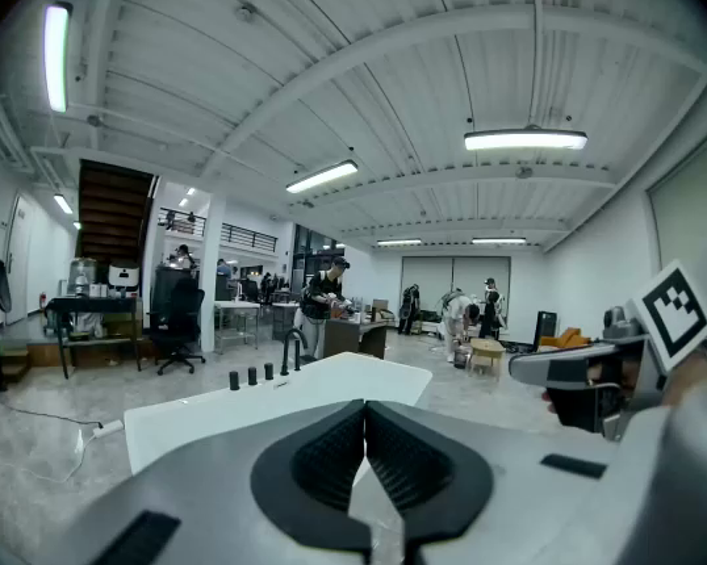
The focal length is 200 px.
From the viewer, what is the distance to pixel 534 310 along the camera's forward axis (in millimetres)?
4330

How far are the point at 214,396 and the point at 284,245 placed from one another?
577.0cm

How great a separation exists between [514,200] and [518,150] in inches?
54.71

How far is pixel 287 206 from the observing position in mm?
4224

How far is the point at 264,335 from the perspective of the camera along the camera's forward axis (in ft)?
13.339

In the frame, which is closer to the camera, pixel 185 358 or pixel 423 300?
pixel 185 358

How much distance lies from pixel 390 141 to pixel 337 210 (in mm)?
2387

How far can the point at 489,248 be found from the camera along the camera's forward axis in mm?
4924

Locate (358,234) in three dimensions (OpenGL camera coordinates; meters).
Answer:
(0.122, 1.327, -5.434)

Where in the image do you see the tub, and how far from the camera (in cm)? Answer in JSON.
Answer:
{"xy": [204, 419], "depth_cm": 56.3}

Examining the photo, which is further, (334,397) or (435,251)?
(435,251)

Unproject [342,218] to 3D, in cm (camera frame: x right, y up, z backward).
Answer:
(-27.9, 158.0, -484.0)

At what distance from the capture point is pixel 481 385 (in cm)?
221.5

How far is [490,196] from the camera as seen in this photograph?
292.3 centimetres

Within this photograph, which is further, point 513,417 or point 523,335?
point 523,335

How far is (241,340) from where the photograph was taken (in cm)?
364.0

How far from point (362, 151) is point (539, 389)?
411.4 centimetres

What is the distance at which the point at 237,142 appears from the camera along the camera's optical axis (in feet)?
6.398
